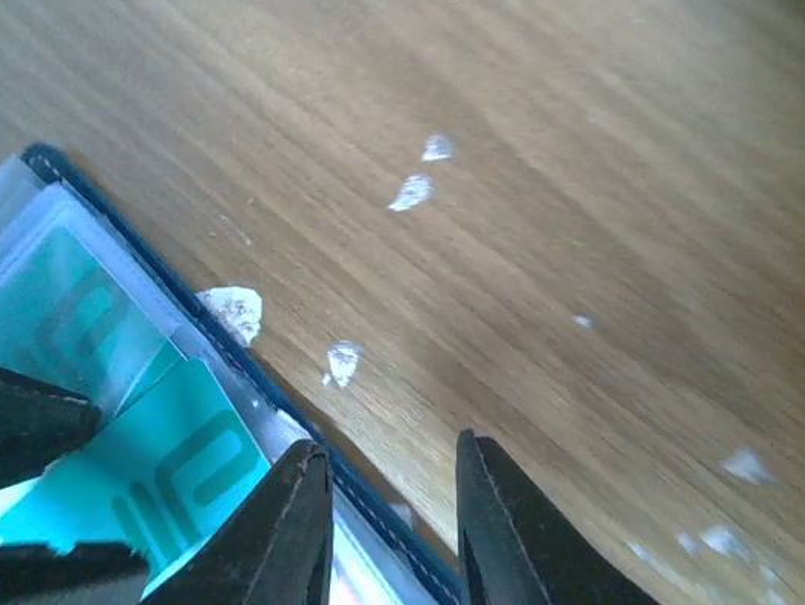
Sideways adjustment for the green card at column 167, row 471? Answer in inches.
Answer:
Close to 1.8in to the left.
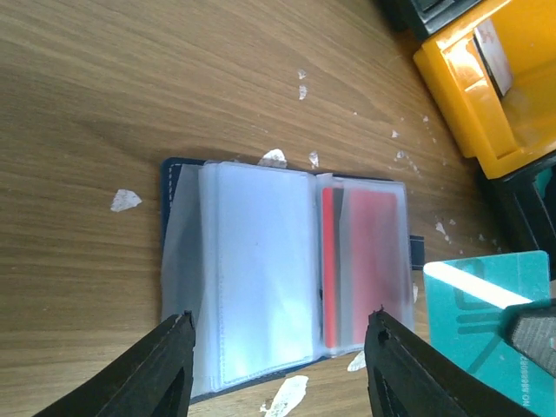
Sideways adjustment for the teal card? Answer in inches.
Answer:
Close to 3.4in to the right.
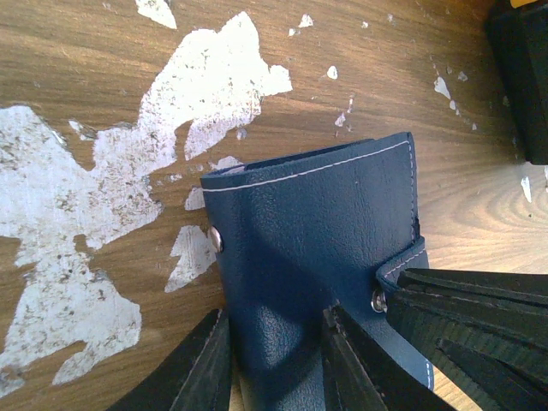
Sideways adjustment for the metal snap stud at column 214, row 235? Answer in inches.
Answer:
Close to 0.6in to the left.
